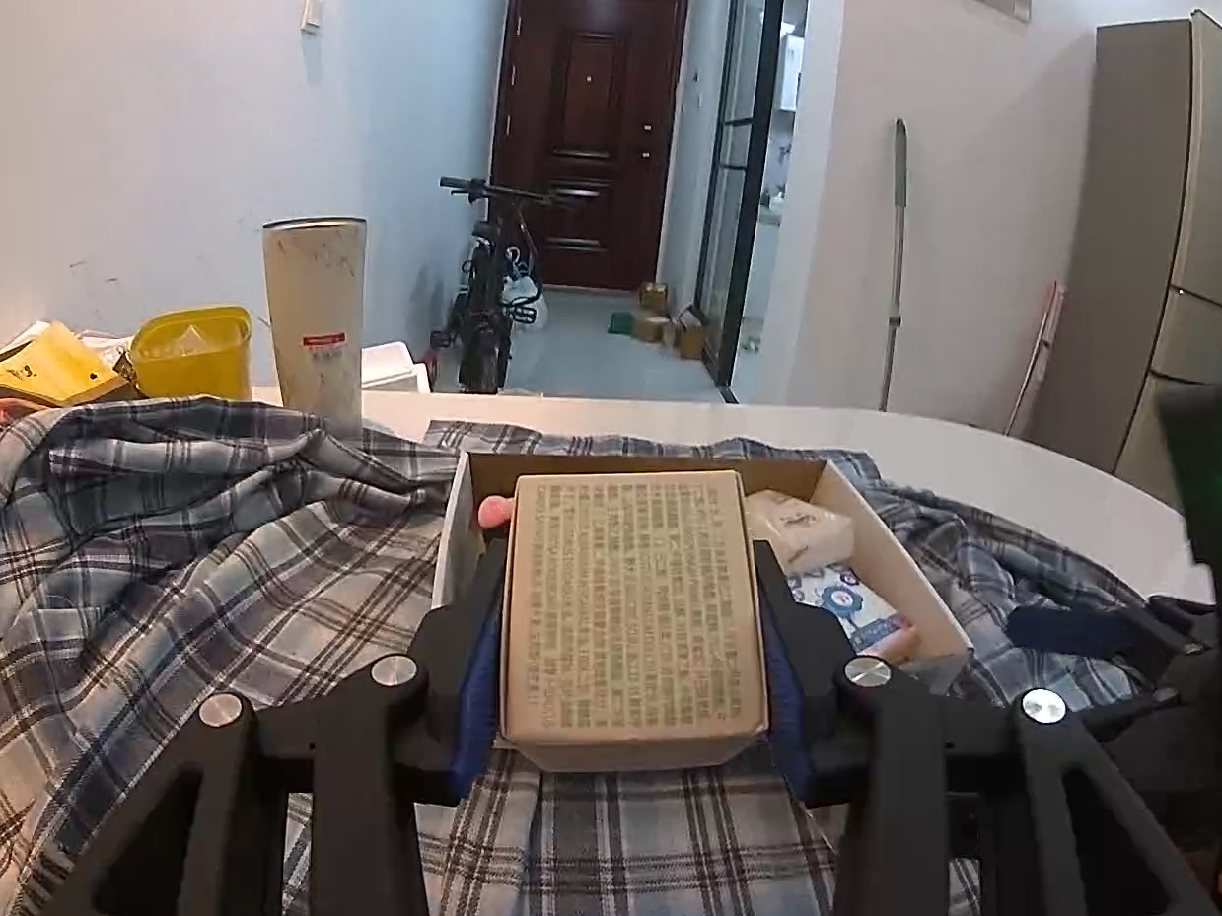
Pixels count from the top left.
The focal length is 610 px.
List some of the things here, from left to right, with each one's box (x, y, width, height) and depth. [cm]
1. yellow plastic container: [128, 306, 124, 95]; 40.3 cm
2. beige tumbler: [262, 218, 106, 207]; 37.7 cm
3. black bicycle: [431, 176, 125, 219]; 241.1 cm
4. pink object: [477, 495, 38, 35]; 28.1 cm
5. white soap bar: [745, 491, 109, 84]; 30.9 cm
6. blue and white packet: [787, 564, 122, 89]; 27.3 cm

